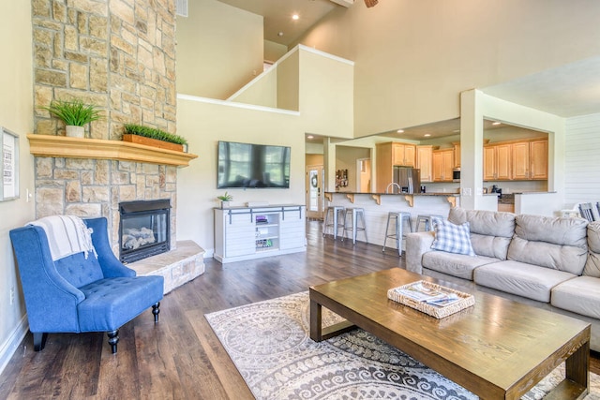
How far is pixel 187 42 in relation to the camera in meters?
6.88

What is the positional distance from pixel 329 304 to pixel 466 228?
230cm

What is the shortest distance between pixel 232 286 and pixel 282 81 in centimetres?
499

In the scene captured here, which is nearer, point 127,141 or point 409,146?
point 127,141

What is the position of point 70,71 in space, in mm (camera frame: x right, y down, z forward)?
(-2344, -1314, 3016)

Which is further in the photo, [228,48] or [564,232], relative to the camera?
[228,48]

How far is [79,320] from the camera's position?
2176 millimetres

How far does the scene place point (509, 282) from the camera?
266 cm

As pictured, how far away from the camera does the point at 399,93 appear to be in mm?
5914

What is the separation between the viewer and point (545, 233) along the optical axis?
2.97 m

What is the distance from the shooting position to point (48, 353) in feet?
7.27

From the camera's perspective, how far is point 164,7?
411 centimetres

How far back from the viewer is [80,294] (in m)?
2.21

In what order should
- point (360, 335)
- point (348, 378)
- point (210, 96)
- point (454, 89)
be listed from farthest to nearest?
point (210, 96), point (454, 89), point (360, 335), point (348, 378)

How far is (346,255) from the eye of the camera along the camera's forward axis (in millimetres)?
5336

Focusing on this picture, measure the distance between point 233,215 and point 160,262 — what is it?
4.87 ft

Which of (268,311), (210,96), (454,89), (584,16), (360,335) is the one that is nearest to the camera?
(360,335)

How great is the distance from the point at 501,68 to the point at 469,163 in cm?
141

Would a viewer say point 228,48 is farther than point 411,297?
Yes

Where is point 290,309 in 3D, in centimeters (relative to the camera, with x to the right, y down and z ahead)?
(-10, 110, 296)

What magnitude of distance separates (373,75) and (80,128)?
221 inches

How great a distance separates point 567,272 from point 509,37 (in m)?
3.39

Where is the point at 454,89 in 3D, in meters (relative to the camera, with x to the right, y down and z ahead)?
(2.59, -1.86, 4.95)
